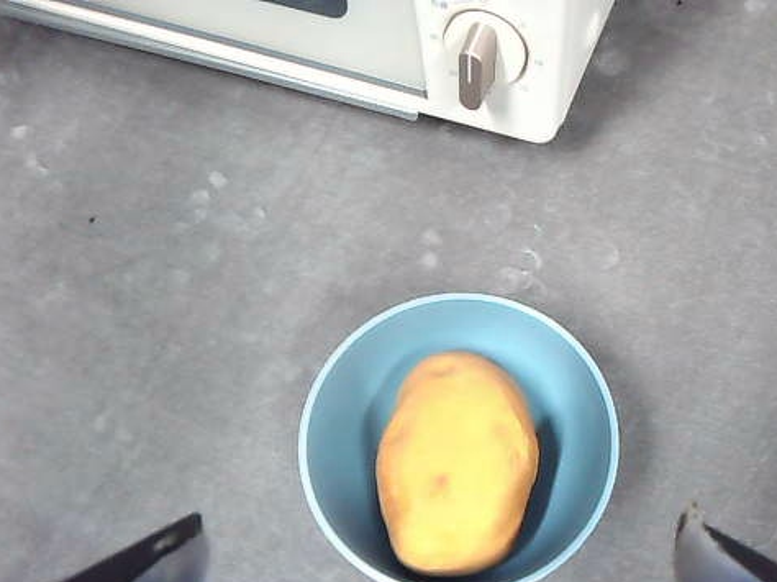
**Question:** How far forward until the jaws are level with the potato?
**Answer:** approximately 130 mm

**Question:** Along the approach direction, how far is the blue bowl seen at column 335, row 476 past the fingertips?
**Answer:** approximately 148 mm

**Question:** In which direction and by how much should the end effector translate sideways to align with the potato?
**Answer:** 6 mm to the right

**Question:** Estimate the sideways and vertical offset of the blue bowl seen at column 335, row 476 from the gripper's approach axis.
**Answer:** 43 mm to the left and 66 mm down

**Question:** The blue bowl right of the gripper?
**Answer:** nope

